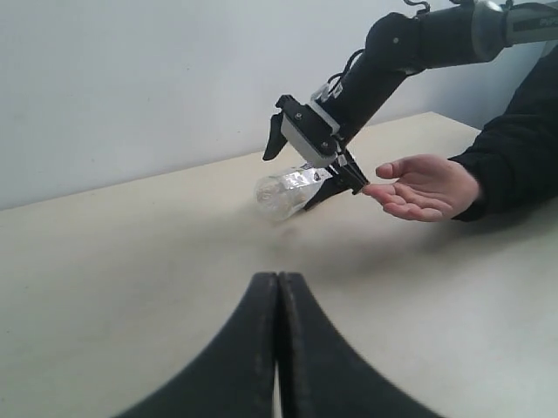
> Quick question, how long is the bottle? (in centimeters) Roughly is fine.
11 cm
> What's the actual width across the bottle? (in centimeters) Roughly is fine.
6 cm
